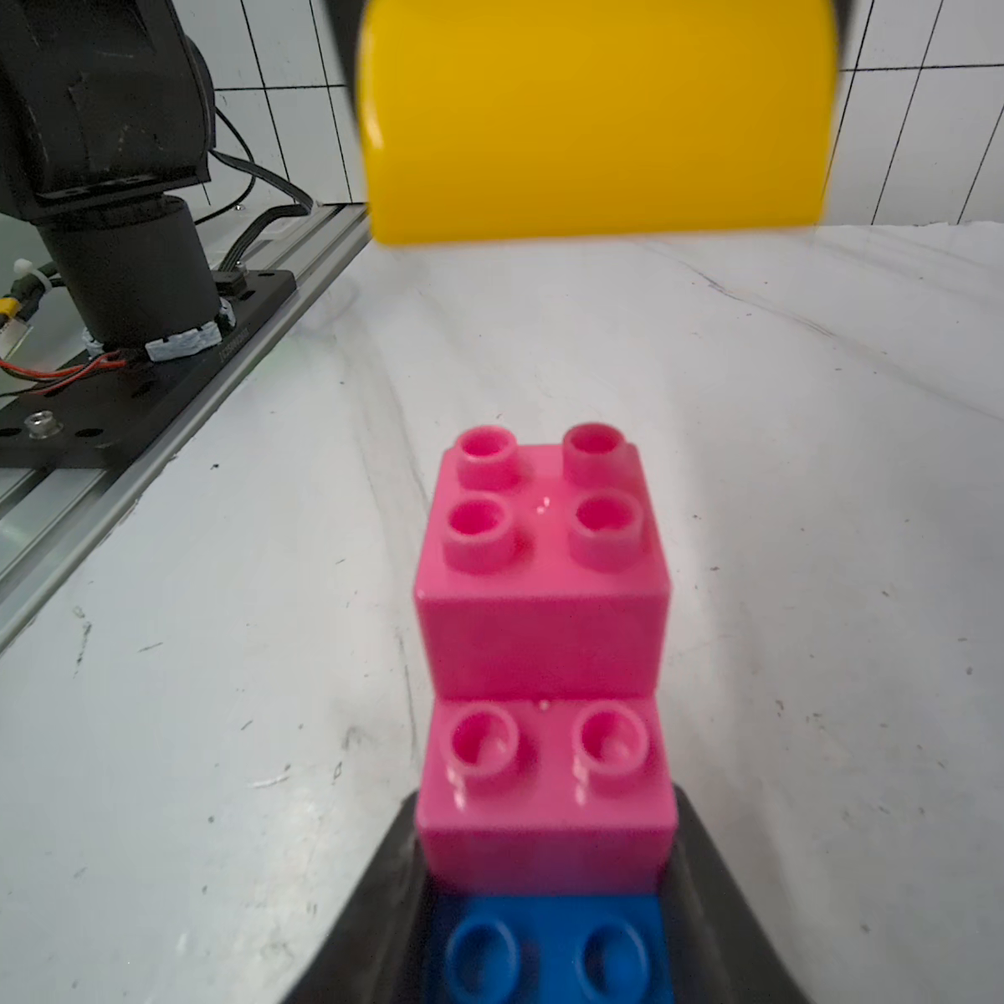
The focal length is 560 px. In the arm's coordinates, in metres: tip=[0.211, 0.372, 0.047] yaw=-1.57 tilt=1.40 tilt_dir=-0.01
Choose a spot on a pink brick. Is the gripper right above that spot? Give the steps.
Pink brick: pixel (545, 813)
Spot straight below the gripper: (544, 822)
Error right in the picture ≈ -0.002 m
Error up in the picture ≈ -0.014 m
Picture right, in the arm's axes = (cos(yaw), sin(yaw)) = (cos(-1.57), sin(-1.57)) = (0.001, -1.000)
Picture up, in the arm's axes = (-sin(yaw), cos(yaw)) = (1.000, 0.001)
Move = error right × picture right + error up × picture up = -0.002 × (0.001, -1.000) + (-0.014) × (1.000, 0.001) = (-0.014, 0.002) m
Target = tip + move = (0.211, 0.372) + (-0.014, 0.002) = (0.197, 0.374) m
Length of the move = √((-0.014)² + 0.002²) = 0.014 m
Lined up (within 0.02 m)? 0.014 < 0.02, so yes
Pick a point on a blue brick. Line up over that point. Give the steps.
Blue brick: pixel (517, 950)
Spot straight below the gripper: (544, 822)
Error right in the picture ≈ -0.004 m
Error up in the picture ≈ -0.022 m
Picture right, in the arm's axes = (cos(yaw), sin(yaw)) = (cos(-1.57), sin(-1.57)) = (0.001, -1.000)
Picture up, in the arm's axes = (-sin(yaw), cos(yaw)) = (1.000, 0.001)
Move = error right × picture right + error up × picture up = -0.004 × (0.001, -1.000) + (-0.022) × (1.000, 0.001) = (-0.022, 0.004) m
Target = tip + move = (0.211, 0.372) + (-0.022, 0.004) = (0.189, 0.376) m
Length of the move = √((-0.022)² + 0.004²) = 0.022 m
Lined up before the move (within 0.02 m)? 0.022 ≥ 0.02, so no
